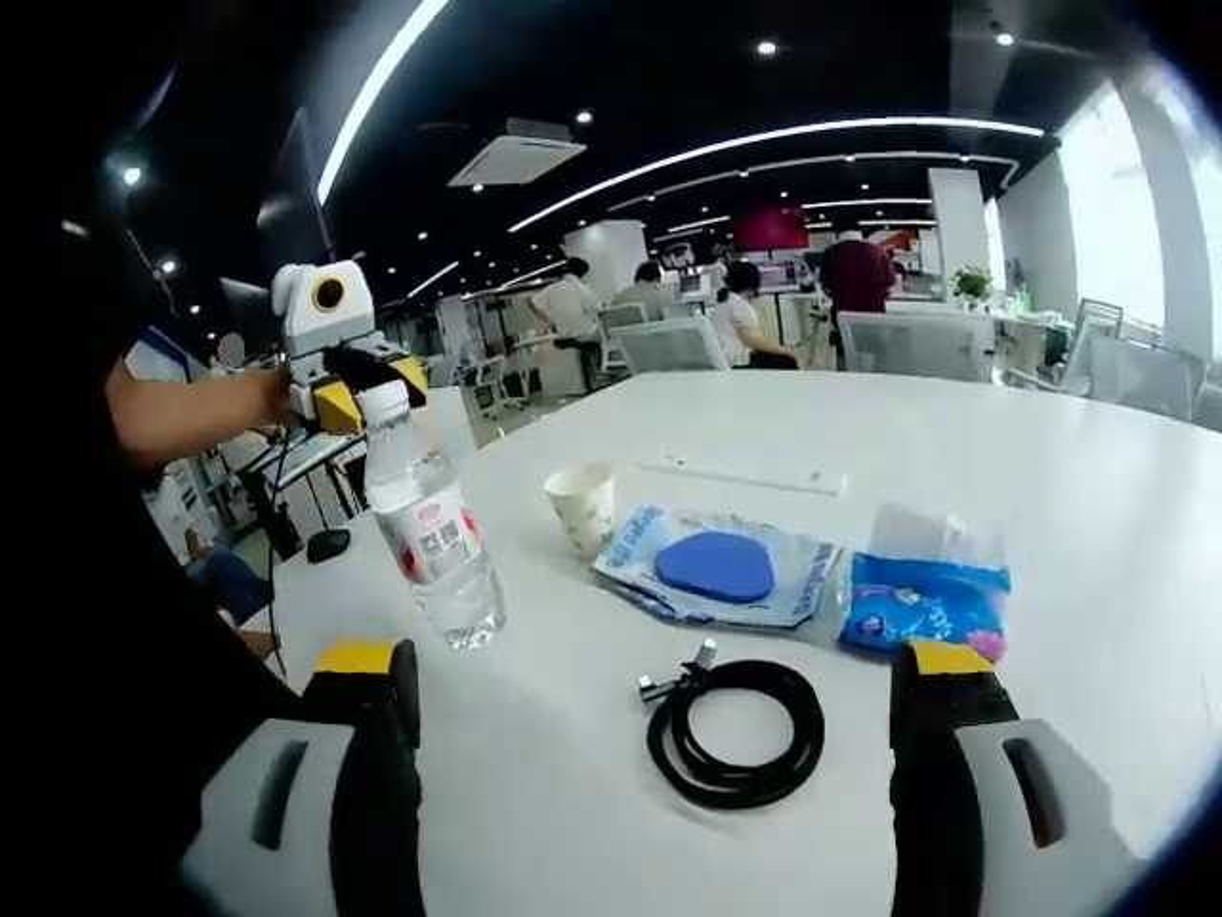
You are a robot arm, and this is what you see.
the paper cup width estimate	5.9 cm
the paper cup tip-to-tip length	9.7 cm
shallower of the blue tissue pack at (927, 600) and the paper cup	the blue tissue pack
